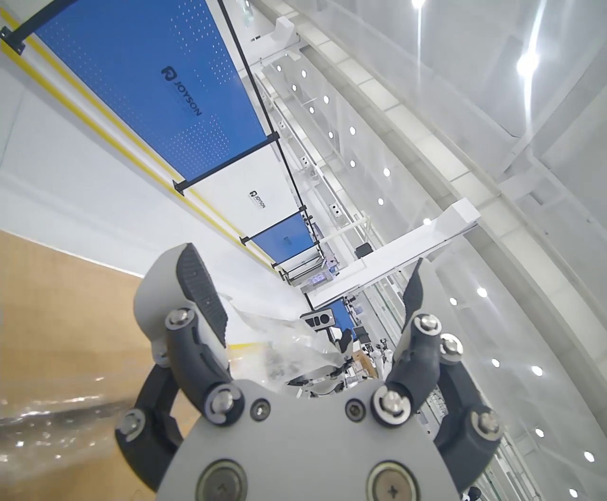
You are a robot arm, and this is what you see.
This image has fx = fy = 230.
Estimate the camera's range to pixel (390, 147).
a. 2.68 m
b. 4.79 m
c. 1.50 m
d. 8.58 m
d
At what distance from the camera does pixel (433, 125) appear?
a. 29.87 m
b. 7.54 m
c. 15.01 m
b
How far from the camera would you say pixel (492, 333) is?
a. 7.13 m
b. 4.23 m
a
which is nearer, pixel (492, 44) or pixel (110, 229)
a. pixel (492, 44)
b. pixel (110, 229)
b
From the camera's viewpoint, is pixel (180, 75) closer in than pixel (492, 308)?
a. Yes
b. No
a
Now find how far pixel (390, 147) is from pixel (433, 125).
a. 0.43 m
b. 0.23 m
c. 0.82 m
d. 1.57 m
d
